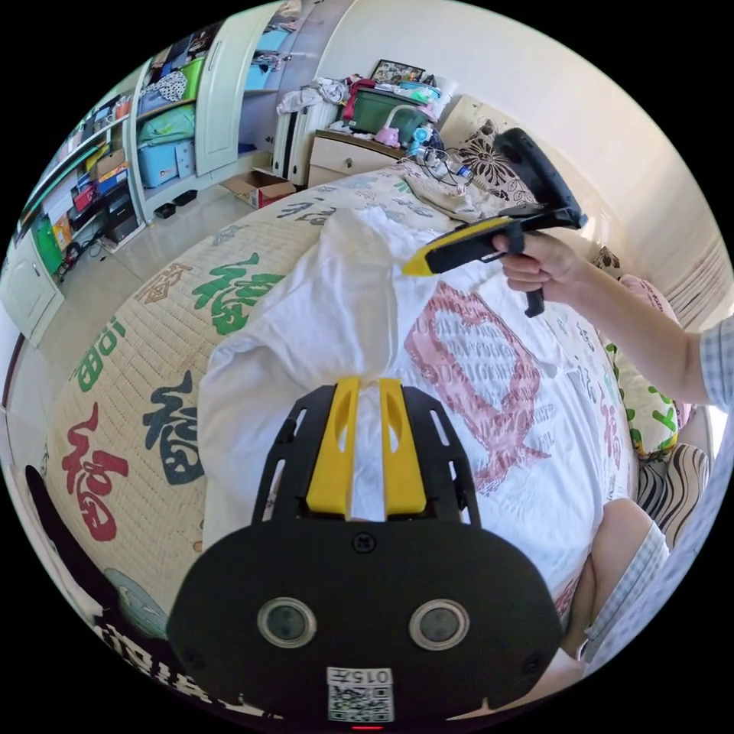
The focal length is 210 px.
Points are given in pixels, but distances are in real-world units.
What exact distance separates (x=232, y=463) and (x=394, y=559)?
0.488 ft

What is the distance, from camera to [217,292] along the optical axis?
0.20m

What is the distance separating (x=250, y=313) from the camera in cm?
19.1

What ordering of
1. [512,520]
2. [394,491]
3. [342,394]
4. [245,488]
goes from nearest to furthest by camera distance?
[394,491] < [342,394] < [245,488] < [512,520]

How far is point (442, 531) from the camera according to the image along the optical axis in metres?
0.05

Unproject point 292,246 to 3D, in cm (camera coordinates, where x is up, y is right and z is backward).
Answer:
(17.6, -10.7, -25.6)

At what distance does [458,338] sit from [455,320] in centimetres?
2.8

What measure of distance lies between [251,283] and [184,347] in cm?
10.3

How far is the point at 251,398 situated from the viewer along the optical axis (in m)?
0.16

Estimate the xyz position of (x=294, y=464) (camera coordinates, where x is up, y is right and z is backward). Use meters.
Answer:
(-0.033, -0.027, -0.072)

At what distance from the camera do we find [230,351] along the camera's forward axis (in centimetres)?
16.4

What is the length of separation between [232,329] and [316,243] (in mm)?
172

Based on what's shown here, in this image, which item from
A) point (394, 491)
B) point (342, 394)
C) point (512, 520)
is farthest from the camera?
point (512, 520)

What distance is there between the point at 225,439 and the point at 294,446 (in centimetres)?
10.9

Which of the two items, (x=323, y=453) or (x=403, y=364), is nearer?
(x=323, y=453)

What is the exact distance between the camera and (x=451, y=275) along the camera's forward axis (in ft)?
1.05

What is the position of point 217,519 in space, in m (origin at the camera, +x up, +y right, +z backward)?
(-0.106, -0.111, -0.111)

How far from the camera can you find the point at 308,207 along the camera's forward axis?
1.053 feet

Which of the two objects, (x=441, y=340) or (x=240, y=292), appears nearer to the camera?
(x=240, y=292)

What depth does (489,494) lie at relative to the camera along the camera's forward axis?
179 mm

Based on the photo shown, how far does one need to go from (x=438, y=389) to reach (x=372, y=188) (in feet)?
1.82

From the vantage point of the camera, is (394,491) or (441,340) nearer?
(394,491)

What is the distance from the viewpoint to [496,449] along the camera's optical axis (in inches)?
8.12
